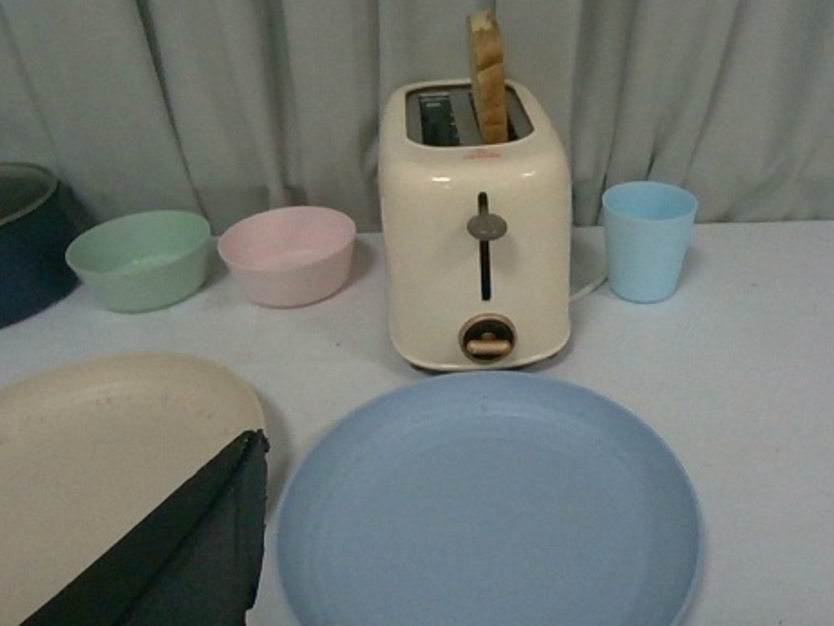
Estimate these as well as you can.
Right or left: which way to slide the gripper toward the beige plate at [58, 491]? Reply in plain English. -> Looks like left.
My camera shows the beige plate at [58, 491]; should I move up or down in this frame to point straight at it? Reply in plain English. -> Down, in its own frame.
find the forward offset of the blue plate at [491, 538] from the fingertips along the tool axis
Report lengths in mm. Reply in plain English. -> The blue plate at [491, 538] is 191 millimeters ahead.
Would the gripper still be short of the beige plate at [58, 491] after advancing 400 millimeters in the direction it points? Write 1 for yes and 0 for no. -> 0
